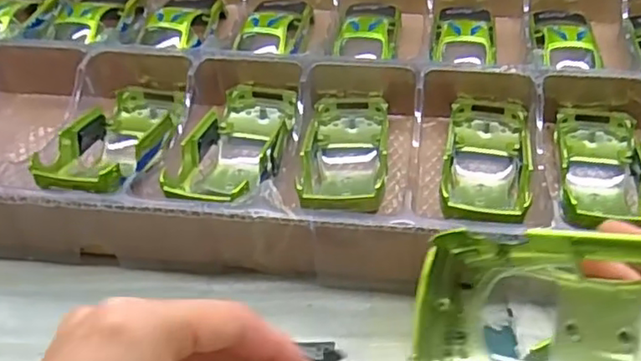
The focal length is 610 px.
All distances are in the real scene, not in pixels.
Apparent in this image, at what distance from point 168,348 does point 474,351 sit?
107mm

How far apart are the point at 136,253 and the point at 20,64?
214mm

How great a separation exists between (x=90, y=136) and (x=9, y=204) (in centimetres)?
8.1

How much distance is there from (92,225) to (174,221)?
50 mm

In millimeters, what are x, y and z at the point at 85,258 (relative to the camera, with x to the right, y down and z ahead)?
(-141, 47, 386)

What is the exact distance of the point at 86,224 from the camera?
36.1 cm

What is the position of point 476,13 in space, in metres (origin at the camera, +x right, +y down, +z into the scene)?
(0.135, -0.144, 0.518)

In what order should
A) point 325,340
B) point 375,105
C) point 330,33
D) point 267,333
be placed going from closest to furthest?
point 267,333 < point 325,340 < point 375,105 < point 330,33

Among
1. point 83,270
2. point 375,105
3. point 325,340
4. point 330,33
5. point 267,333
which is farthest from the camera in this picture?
point 330,33

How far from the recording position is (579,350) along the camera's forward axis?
202 mm

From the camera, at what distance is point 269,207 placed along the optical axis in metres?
0.34

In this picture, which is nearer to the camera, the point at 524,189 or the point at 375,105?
the point at 524,189

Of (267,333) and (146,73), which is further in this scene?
(146,73)

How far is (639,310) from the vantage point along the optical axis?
0.19 metres

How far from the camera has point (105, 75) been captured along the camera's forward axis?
0.47m

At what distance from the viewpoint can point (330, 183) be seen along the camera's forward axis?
0.41m

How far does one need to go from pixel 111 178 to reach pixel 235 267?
0.293 feet

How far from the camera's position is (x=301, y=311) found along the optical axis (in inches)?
13.60

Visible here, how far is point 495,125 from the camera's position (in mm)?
430

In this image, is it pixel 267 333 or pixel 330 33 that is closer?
pixel 267 333

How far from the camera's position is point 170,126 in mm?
436

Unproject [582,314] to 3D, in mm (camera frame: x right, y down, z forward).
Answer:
(91, 47, 205)

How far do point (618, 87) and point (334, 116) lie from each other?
0.20 metres
